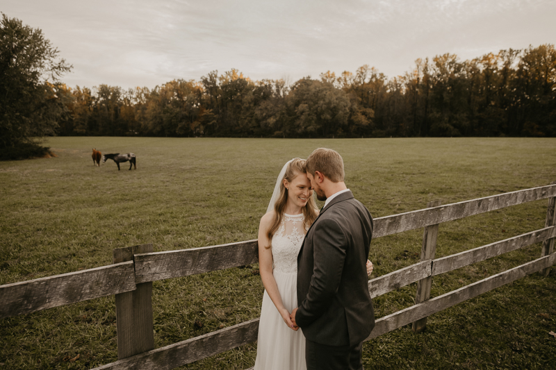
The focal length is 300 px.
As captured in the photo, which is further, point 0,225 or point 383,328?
point 0,225

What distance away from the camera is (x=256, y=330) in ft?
8.70

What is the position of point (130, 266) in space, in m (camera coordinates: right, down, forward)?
(-0.92, 0.51, 1.88)

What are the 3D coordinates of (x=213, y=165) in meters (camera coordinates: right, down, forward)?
(-4.58, -1.39, 21.52)

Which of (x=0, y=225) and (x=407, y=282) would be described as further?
(x=0, y=225)

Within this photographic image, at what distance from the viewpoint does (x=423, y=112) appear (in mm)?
71938

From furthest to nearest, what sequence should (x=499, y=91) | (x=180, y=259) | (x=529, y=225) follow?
(x=499, y=91) → (x=529, y=225) → (x=180, y=259)

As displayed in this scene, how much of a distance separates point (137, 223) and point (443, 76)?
7705cm

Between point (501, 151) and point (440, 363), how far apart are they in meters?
28.4

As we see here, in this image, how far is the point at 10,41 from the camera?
26500mm

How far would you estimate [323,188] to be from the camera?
6.61 feet

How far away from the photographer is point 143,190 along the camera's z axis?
13219 millimetres

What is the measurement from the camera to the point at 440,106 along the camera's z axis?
225ft

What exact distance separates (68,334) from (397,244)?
250 inches

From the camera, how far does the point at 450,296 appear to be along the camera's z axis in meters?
3.86

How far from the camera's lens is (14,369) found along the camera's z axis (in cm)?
345

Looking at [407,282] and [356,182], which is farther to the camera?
[356,182]

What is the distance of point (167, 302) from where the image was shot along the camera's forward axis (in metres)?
4.80

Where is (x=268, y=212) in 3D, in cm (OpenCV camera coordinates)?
(-8, 24, 261)

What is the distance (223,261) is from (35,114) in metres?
36.7

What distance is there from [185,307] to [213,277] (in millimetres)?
953

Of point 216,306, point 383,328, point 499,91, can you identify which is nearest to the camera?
point 383,328

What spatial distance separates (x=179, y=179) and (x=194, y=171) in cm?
274
